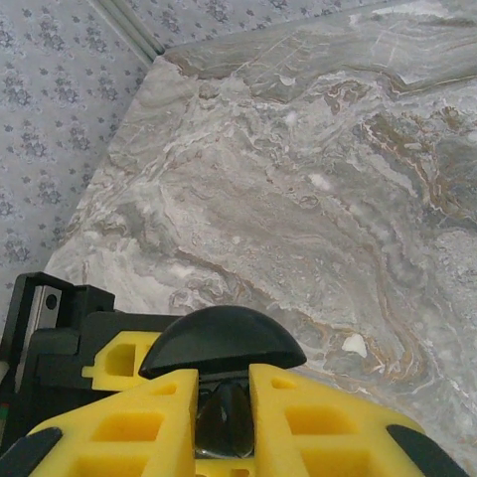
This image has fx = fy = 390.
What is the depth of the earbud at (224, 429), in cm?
9.9
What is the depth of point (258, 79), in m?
0.558
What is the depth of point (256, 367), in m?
0.089
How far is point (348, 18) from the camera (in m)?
0.511
